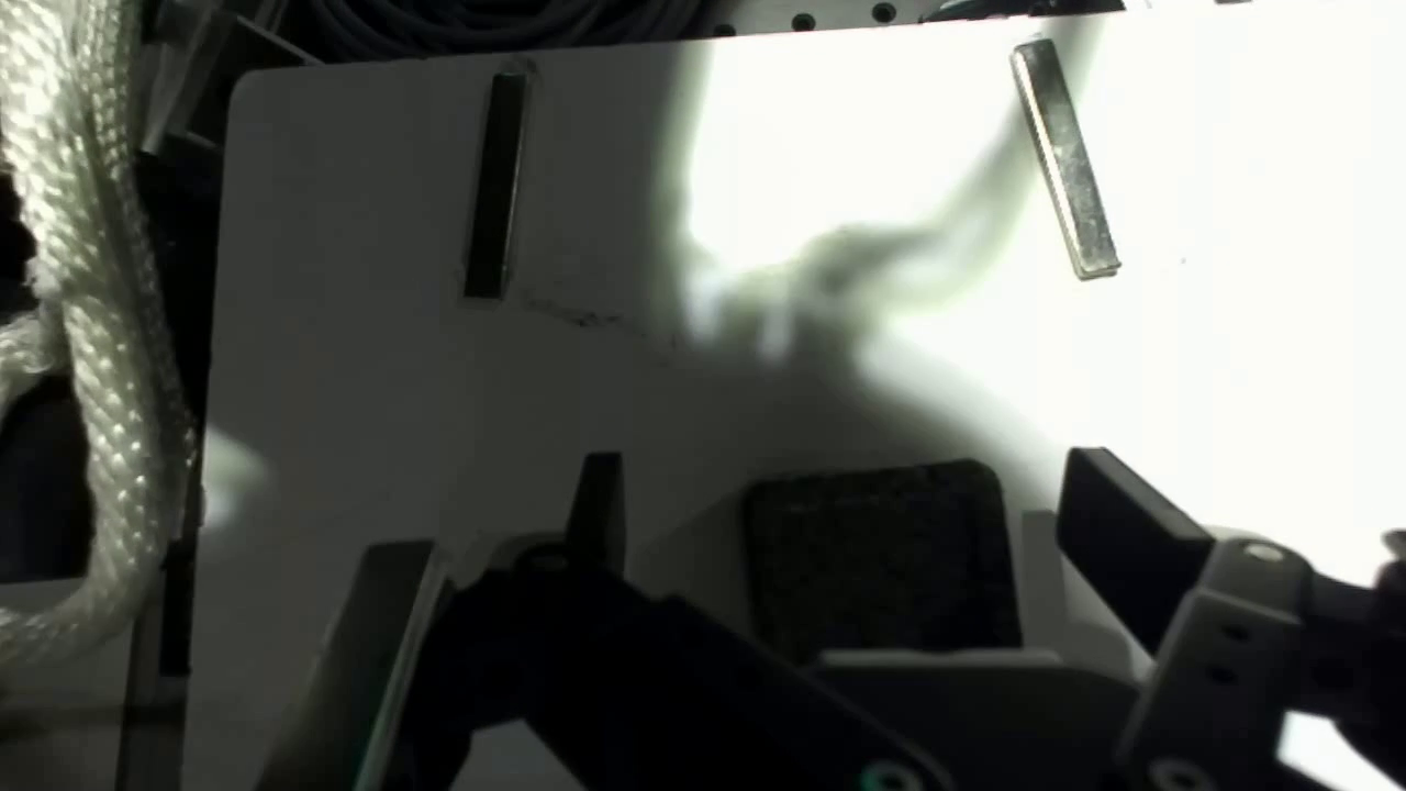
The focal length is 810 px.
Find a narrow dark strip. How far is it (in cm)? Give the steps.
Position in the image: (497, 188)
Opposite edges: (483, 298), (508, 72)
Apparent size = sqrt((508 - 483)**2 + (298 - 72)**2) = 227 px
Physical size ~ 6.0 cm
Depth = focal length * physical size / apparent size = 810 * 6.0 / 227 = 21.4 cm
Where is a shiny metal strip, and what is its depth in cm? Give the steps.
Position in the image: (1064, 160)
Opposite edges: (1027, 42), (1099, 277)
Apparent size = sqrt((1099 - 1027)**2 + (277 - 42)**2) = 246 px
Physical size ~ 6.2 cm
Depth = focal length * physical size / apparent size = 810 * 6.2 / 246 = 20.4 cm
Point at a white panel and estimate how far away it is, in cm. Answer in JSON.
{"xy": [353, 416], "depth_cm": 19.6}
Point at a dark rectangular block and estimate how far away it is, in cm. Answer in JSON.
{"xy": [879, 548], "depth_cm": 16.6}
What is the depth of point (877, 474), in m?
0.175
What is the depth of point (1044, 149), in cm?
19.5
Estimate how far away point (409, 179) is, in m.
0.207
